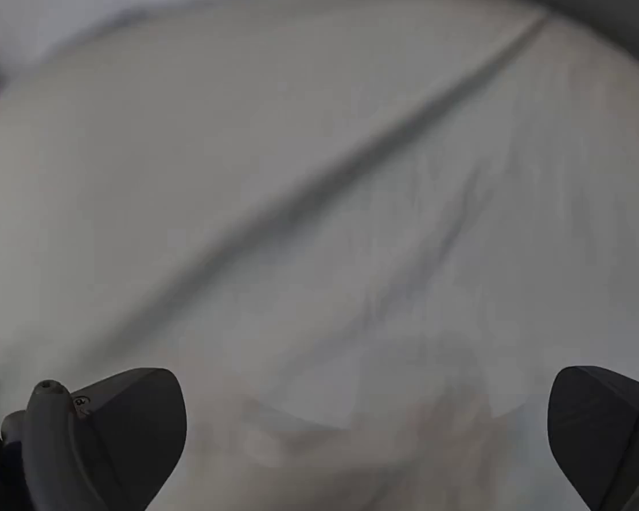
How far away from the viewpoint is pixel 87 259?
189 millimetres

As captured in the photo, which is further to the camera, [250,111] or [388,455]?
[250,111]

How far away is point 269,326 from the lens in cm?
15.1

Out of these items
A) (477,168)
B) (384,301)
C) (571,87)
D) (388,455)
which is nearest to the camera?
(388,455)

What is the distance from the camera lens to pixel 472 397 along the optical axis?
0.12 metres

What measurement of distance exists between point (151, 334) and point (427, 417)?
136 mm

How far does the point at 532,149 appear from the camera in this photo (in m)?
0.19

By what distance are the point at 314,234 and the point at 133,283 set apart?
111mm

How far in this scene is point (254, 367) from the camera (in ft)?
0.46

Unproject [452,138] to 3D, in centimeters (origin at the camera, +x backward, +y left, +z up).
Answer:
(-20.7, -9.4, 8.2)

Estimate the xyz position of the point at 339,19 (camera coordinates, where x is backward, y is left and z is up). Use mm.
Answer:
(-416, -20, 364)

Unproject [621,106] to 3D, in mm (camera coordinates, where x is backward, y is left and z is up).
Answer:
(-215, -317, 149)

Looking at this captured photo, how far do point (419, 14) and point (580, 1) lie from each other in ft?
1.33

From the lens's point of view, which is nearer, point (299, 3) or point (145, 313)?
point (145, 313)

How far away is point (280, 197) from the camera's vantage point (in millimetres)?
195

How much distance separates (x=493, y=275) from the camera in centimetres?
14.5

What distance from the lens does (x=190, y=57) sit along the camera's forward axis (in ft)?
1.26

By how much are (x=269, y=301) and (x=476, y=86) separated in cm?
26.0

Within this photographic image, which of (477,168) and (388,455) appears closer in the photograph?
(388,455)

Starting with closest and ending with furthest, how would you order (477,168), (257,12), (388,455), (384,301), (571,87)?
(388,455) → (384,301) → (477,168) → (571,87) → (257,12)

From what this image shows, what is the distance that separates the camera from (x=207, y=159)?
22.9 centimetres

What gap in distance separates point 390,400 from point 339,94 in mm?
242

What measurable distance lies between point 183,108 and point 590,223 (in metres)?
0.35
